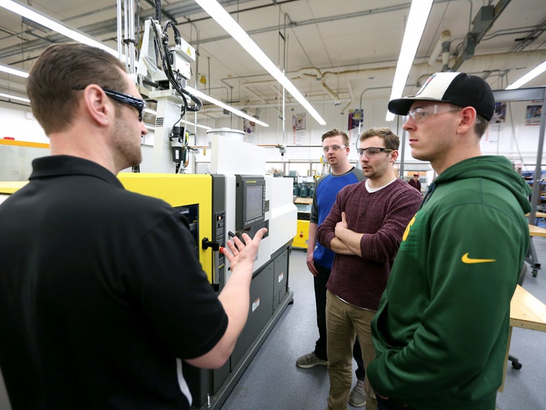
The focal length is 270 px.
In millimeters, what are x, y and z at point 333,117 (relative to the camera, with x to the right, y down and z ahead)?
(2146, -3113, 9454)

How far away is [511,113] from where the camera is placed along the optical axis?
786 cm

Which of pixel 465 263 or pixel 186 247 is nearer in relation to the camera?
pixel 186 247

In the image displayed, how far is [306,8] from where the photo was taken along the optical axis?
4.31m

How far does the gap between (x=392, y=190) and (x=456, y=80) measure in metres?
0.71

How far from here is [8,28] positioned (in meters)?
5.02

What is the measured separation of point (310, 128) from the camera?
9.76 meters

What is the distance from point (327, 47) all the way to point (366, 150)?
5.16 meters

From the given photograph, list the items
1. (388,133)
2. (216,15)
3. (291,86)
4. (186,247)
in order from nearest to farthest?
(186,247) < (388,133) < (216,15) < (291,86)

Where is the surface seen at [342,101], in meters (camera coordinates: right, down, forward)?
(2.33, -3.44, 8.86)

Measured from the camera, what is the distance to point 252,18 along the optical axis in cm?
462

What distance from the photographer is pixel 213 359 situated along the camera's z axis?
0.59m

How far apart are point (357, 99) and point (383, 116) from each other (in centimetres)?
103

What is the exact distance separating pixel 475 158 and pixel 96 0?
5683 mm

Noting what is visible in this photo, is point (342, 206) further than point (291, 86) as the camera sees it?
No

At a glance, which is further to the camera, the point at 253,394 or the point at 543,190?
the point at 543,190

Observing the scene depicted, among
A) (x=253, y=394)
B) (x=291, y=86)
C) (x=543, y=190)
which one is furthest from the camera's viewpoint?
(x=543, y=190)

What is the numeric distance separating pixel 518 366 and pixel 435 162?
2.42 meters

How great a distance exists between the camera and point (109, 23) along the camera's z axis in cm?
443

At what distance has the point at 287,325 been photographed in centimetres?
276

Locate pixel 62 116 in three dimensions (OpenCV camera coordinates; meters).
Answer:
(-0.47, -0.20, 0.59)

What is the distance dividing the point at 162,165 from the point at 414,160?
26.3 feet

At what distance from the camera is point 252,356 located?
2.17 metres
